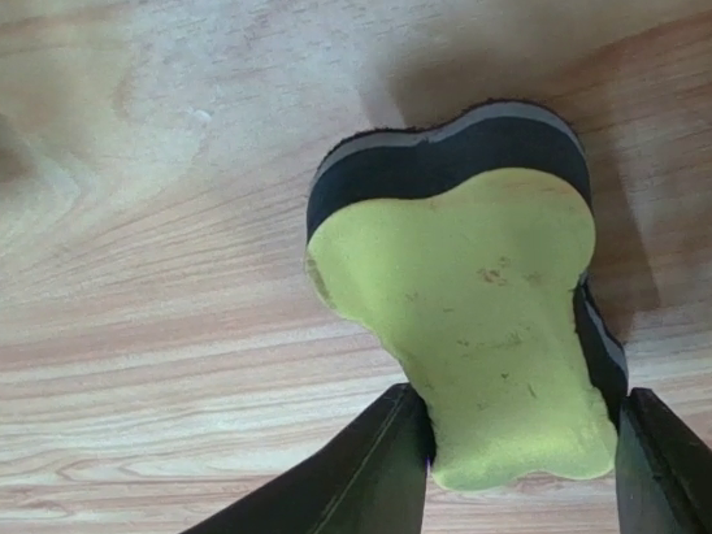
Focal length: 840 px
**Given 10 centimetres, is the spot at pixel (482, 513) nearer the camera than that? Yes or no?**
No.

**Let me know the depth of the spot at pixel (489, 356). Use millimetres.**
120 millimetres.

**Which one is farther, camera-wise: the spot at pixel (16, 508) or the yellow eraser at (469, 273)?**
The spot at pixel (16, 508).

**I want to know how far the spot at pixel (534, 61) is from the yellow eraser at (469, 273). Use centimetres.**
3.1 centimetres.

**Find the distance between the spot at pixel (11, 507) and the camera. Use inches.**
11.4 inches.

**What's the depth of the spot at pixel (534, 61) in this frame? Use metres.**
0.115 metres.

